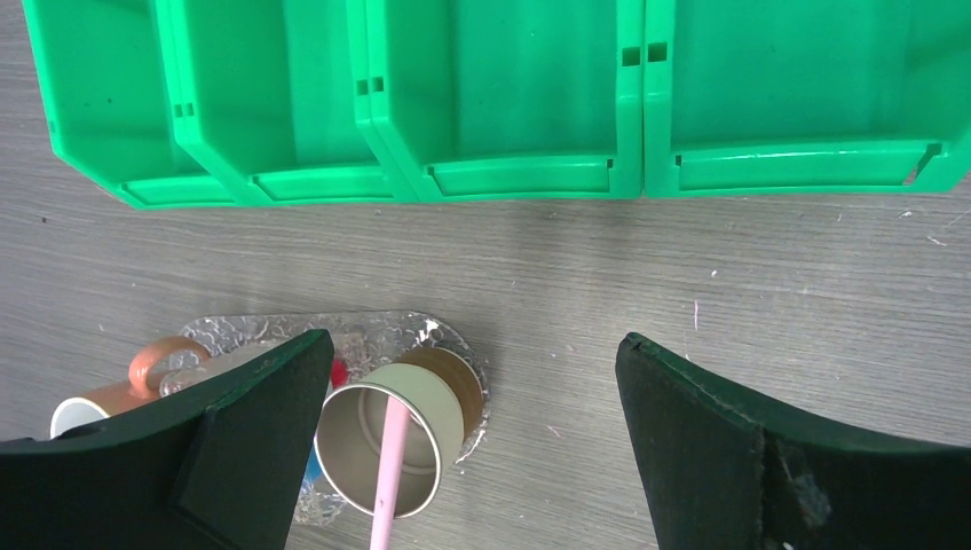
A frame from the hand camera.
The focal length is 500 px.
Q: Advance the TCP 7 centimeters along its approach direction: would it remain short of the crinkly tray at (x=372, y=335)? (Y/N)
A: Y
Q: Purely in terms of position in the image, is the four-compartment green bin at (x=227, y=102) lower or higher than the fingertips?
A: higher
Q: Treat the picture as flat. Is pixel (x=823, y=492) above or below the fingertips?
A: below
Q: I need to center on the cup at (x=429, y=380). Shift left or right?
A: left
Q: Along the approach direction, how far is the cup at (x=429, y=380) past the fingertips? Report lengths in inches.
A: 2.0 inches
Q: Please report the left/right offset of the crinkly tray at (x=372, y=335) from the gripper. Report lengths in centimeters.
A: 7.2 centimeters left
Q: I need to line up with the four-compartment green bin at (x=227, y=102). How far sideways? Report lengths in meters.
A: 0.142 meters left
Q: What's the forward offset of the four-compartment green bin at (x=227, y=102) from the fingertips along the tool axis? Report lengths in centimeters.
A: 18.1 centimeters
